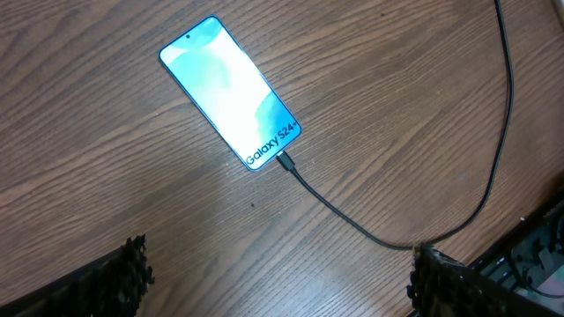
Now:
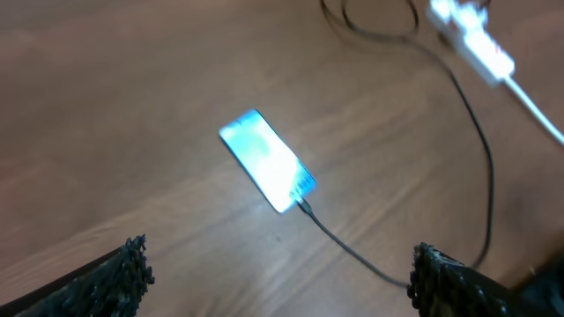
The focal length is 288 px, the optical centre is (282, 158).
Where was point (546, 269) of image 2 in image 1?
[540, 218]
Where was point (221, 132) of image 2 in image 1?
[163, 54]
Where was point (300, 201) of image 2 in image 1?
[281, 155]
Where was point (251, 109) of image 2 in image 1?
[208, 17]
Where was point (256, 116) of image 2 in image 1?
[216, 28]
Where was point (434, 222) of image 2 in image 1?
[437, 172]
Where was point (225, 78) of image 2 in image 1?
out of view
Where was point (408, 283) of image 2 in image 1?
[401, 242]
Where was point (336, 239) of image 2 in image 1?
[324, 201]
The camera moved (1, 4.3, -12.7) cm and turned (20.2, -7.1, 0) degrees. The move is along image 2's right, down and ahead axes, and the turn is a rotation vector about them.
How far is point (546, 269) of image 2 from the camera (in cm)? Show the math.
In image 1: (540, 218)
Lens distortion: small
Corrected for the turn = (540, 218) rotated by (-20.2, 7.1, 0) degrees = (668, 358)
Parallax in x = 668 − 546 = 122 px
Pixels from centre = 668 − 282 = 386 px
Depth = (focal length × move right − pixels from centre × move ahead) / parallax = (288 × 1 − 386 × (-12.7)) / 122 = (288 − (-4902.2)) / 122 = 5190.2 / 122 = 42.5 cm
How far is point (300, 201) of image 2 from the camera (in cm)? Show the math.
In image 1: (281, 155)
Lens distortion: small
Corrected for the turn = (281, 155) rotated by (-20.2, 7.1, 0) degrees = (318, 261)
Parallax in y = 261 − 201 = 60 px
Pixels from centre = 261 − 158 = 103 px
Depth = (focal length × move down − pixels from centre × move ahead) / parallax = (288 × 4.3 − 103 × (-12.7)) / 60 = (1238.4 − (-1308.1)) / 60 = 2546.5 / 60 = 42.4 cm
